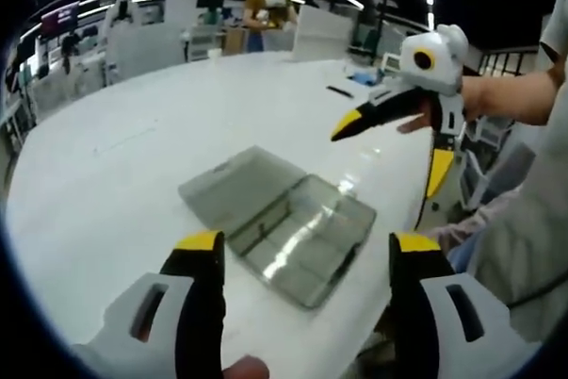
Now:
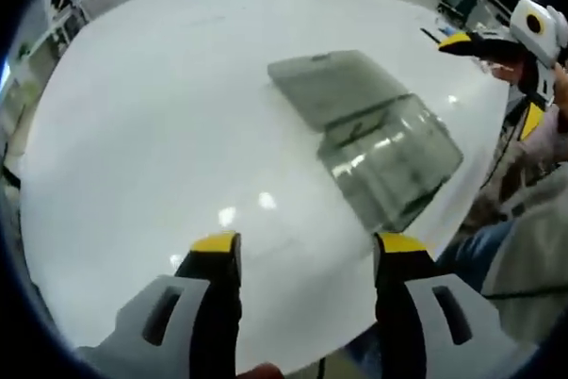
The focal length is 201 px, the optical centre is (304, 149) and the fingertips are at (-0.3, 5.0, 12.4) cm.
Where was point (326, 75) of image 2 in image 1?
[229, 182]
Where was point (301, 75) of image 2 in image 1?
[207, 189]
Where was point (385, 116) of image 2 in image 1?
[288, 205]
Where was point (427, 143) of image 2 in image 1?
[337, 214]
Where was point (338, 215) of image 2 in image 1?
[266, 306]
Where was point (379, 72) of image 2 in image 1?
[276, 162]
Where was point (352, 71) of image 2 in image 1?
[252, 169]
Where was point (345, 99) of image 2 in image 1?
[248, 202]
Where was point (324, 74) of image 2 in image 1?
[227, 180]
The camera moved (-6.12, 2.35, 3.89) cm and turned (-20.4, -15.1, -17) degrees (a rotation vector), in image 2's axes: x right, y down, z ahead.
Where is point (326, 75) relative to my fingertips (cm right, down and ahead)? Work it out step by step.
Match in image 1: (229, 182)
Lens distortion: too large to triangulate
Estimated depth ~ 26.9 cm
Right of the camera ~ 3.1 cm
Down from the camera ~ -10.3 cm
Offset = (right, down, depth) - fingertips = (3.1, -10.3, 26.9) - (-0.3, 5.0, 12.4) = (3.4, -15.3, 14.5) cm
Between the fingers? no
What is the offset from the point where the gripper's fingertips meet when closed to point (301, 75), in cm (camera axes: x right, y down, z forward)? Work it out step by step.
Match in image 1: (207, 189)
Lens distortion: too large to triangulate
Estimated depth ~ 25.6 cm
Right of the camera ~ -0.3 cm
Down from the camera ~ -9.8 cm
Offset = (right, down, depth) - fingertips = (-0.3, -9.8, 25.6) - (-0.3, 5.0, 12.4) = (0.0, -14.8, 13.2) cm
Between the fingers? no
